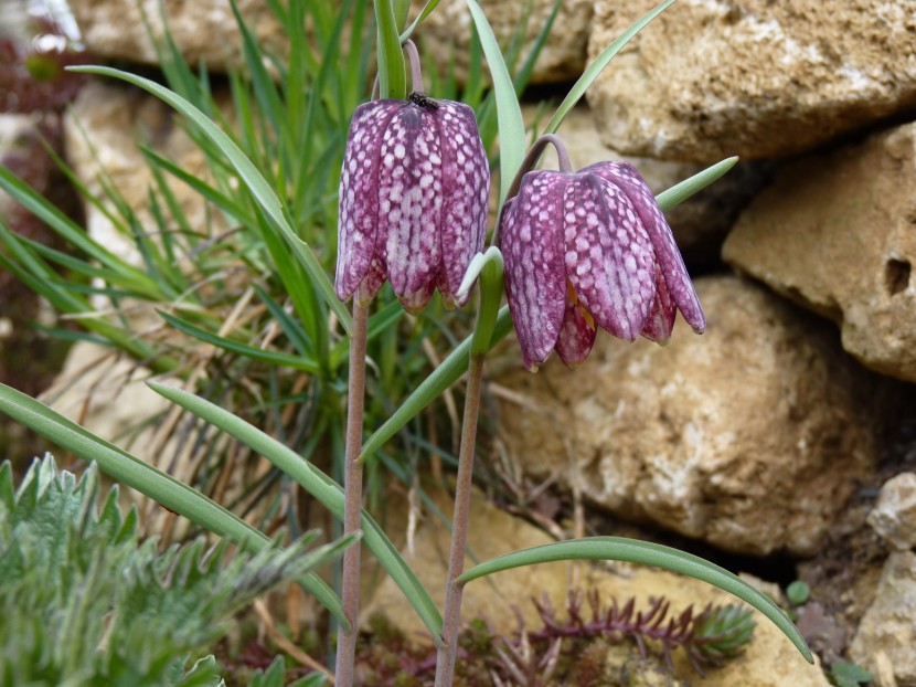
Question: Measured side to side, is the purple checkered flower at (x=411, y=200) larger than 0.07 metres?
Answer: no

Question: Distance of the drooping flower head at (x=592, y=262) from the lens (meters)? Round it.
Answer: 0.27 metres

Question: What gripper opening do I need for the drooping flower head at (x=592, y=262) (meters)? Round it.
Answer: 0.04 metres

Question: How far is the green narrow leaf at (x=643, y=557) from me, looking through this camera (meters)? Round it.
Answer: 0.29 metres

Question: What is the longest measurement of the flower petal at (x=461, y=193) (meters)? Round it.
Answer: 0.04 metres

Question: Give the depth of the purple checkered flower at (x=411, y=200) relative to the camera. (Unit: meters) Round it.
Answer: 0.27 metres

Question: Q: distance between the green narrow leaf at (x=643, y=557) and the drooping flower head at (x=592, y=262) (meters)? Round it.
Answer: 0.06 metres

